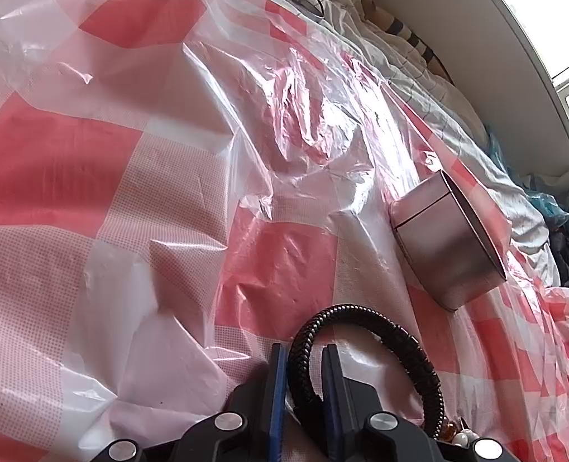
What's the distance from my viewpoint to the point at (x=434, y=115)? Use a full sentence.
From the lens, the point at (x=434, y=115) is about 720 millimeters away.
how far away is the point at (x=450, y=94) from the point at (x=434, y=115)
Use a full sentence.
distance from the point at (x=434, y=115) to the point at (x=450, y=94) is roughly 365 millimeters
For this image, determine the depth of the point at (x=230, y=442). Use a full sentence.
From the look of it, the point at (x=230, y=442) is 67 millimeters from the camera.
